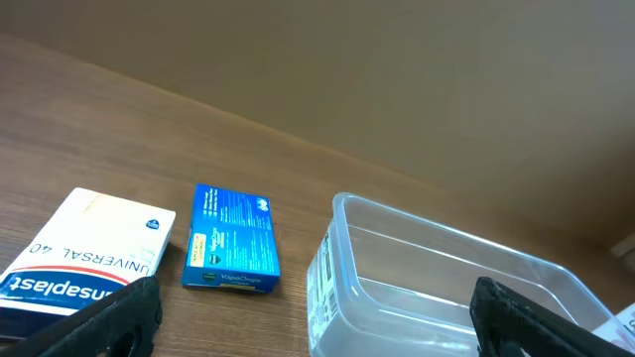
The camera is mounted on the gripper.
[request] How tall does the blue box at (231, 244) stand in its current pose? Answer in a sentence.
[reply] Its top is 3.4 centimetres up.
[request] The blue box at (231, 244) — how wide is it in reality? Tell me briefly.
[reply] Roughly 7.9 centimetres.
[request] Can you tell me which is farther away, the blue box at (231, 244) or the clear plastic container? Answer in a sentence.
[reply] The clear plastic container is further away.
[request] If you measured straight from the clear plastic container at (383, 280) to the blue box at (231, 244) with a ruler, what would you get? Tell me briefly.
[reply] Straight line: 18.1 centimetres.
